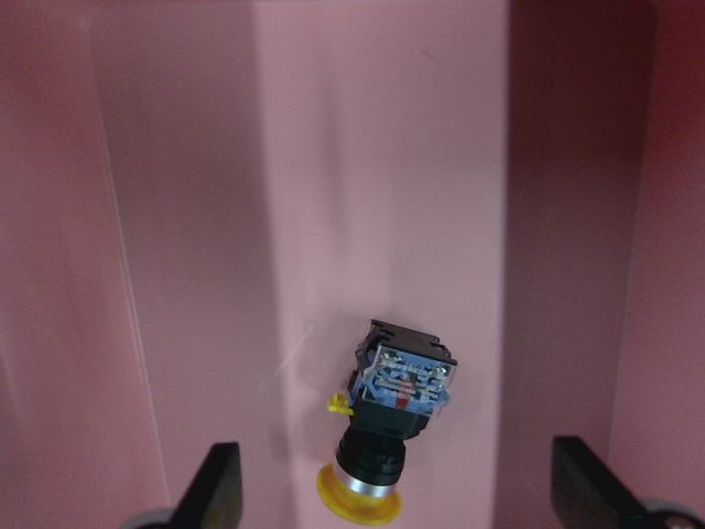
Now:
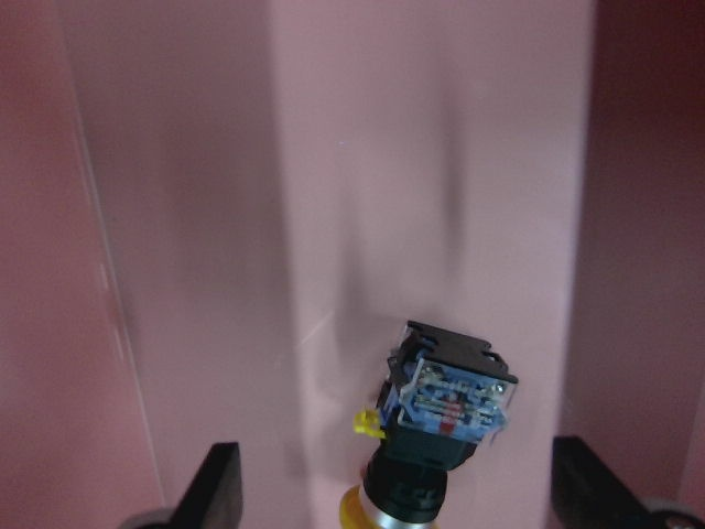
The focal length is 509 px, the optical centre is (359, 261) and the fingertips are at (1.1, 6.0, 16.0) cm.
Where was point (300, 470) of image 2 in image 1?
[283, 450]
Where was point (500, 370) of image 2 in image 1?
[444, 356]
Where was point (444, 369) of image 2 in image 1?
[398, 354]
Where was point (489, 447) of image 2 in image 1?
[437, 420]
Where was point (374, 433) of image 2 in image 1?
[344, 411]
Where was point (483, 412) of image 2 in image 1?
[430, 390]
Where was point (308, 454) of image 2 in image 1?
[290, 436]
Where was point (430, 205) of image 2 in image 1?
[385, 225]
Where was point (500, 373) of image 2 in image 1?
[444, 357]
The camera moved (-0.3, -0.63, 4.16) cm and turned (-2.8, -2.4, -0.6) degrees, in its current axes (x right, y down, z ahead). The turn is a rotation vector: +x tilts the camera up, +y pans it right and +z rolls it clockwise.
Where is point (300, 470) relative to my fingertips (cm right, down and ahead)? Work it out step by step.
Same point in image 1: (283, 450)
Lens distortion: small
With the camera's turn undone = (283, 450) rotated by (2.8, 2.4, 0.6) degrees = (304, 421)
Shift in y = 421 - 470 = -49 px
Pixels from centre = 421 - 261 = 160 px
Depth = (focal length * move down - pixels from centre * move ahead) / shift = (509 * (-0.63) - 160 * 4.16) / (-49) = (-320.67 - 665.6) / (-49) = -986.27 / (-49) = 20.1 cm
Right of the camera = (x - centre x) * depth / focal length = (300 - 359) * 20.1 / 509 = -2.3 cm
Down from the camera = (y - centre y) * depth / focal length = (470 - 261) * 20.1 / 509 = 8.3 cm
From the fingertips = (right, down, depth) - fingertips = (-2.3, 8.3, 20.1) - (1.1, 6.0, 16.0) = (-3.4, 2.3, 4.1) cm
Would closing now pinch that exact spot? no
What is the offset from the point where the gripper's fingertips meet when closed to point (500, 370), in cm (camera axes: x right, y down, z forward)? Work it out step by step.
Same point in image 1: (444, 356)
Lens distortion: small
With the camera's turn undone = (444, 356) rotated by (2.8, 2.4, 0.6) degrees = (464, 332)
Shift in y = 332 - 370 = -38 px
Pixels from centre = 332 - 261 = 71 px
Depth = (focal length * move down - pixels from centre * move ahead) / shift = (509 * (-0.63) - 71 * 4.16) / (-38) = (-320.67 - 295.36) / (-38) = -616.03 / (-38) = 16.2 cm
Right of the camera = (x - centre x) * depth / focal length = (500 - 359) * 16.2 / 509 = 4.5 cm
Down from the camera = (y - centre y) * depth / focal length = (370 - 261) * 16.2 / 509 = 3.5 cm
From the fingertips = (right, down, depth) - fingertips = (4.5, 3.5, 16.2) - (1.1, 6.0, 16.0) = (3.4, -2.5, 0.2) cm
Would closing now pinch that exact spot? no
